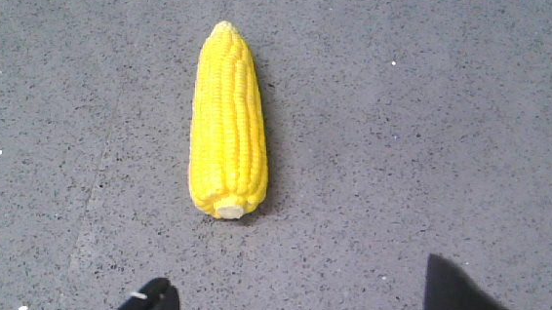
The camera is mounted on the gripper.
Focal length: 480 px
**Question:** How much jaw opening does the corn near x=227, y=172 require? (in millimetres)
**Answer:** About 48 mm.

